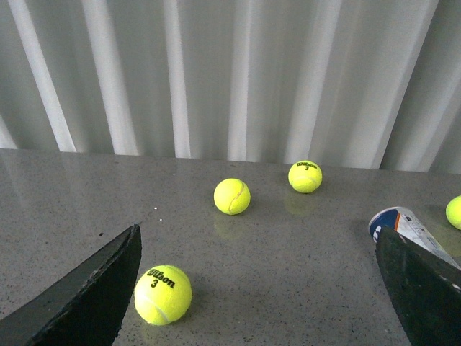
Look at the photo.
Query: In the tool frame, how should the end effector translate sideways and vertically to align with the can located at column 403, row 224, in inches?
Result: 8.9 inches to the right / 7.0 inches down
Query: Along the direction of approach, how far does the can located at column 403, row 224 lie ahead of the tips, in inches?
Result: 8.8 inches
